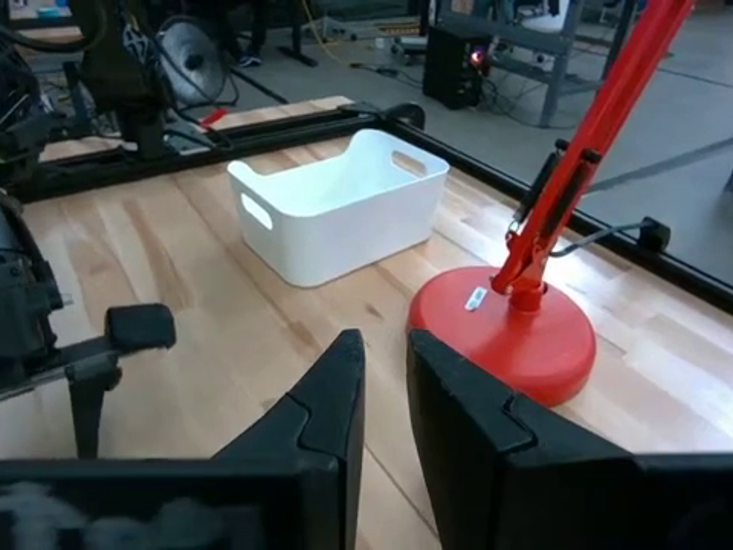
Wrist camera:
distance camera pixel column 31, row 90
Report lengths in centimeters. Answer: 30.7 centimeters
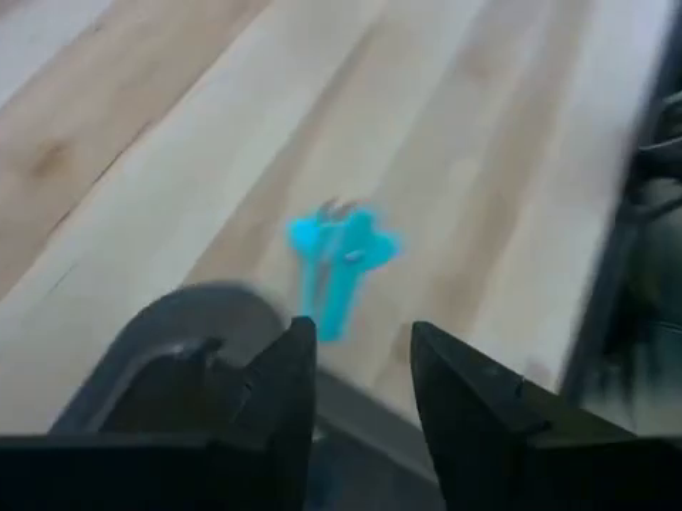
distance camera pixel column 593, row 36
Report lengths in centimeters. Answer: 32.6 centimeters
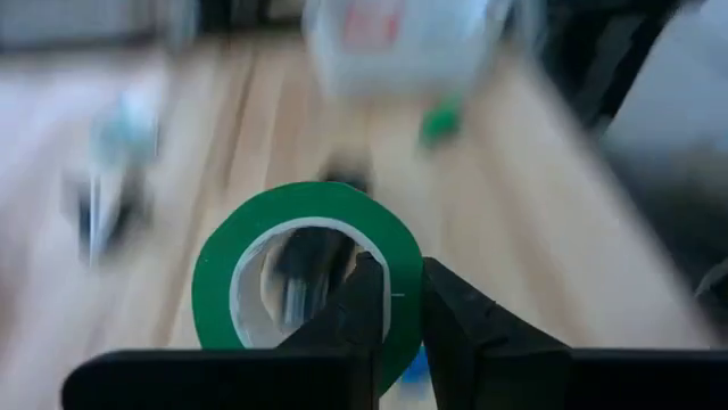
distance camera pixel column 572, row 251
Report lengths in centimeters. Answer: 25.1 centimeters
